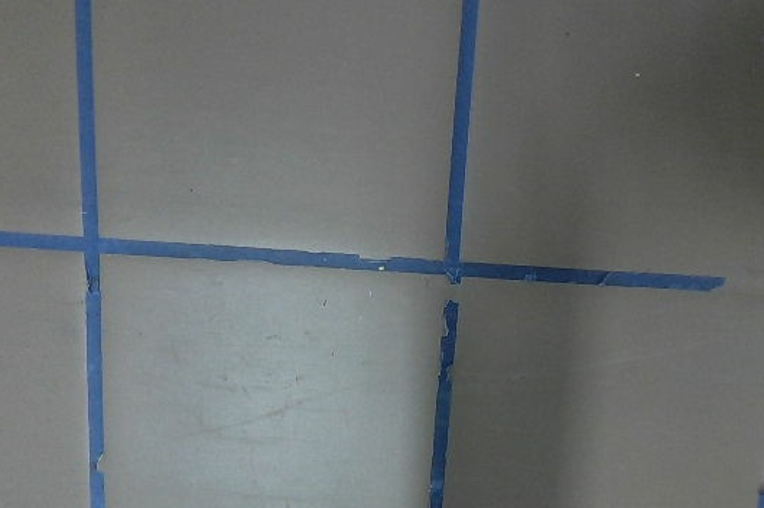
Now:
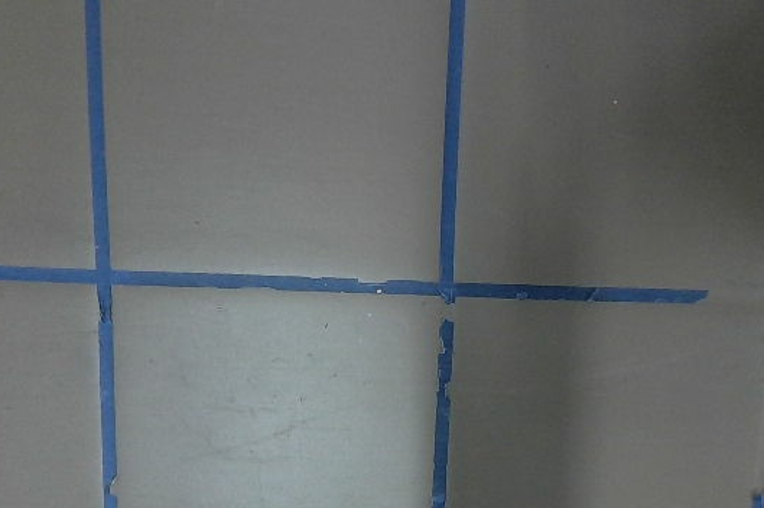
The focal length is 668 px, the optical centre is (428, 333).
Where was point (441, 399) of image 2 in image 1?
[442, 382]
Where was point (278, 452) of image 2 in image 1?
[271, 433]
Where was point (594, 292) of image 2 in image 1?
[606, 276]
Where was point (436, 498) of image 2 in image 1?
[434, 484]
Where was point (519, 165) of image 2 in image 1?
[533, 139]
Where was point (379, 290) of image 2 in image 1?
[381, 267]
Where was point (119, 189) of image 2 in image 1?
[108, 152]
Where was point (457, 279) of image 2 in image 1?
[463, 258]
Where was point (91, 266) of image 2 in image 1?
[78, 233]
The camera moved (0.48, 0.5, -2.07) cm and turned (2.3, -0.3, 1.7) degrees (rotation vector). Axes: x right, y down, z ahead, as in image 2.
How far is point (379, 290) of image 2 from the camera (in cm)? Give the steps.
Match in image 1: (381, 267)
Lens distortion: small
Corrected for the turn = (381, 267) rotated by (-2.3, 0.3, -1.7) degrees = (383, 295)
Shift in y = 295 - 290 = 5 px, too small to triangulate
Estimated depth ≈ 46.7 cm
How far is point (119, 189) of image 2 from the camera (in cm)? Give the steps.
Match in image 1: (108, 152)
Lens distortion: small
Corrected for the turn = (108, 152) rotated by (-2.3, 0.3, -1.7) degrees = (111, 190)
Shift in x = 111 - 119 = -8 px, too small to triangulate
Estimated depth ≈ 45.3 cm
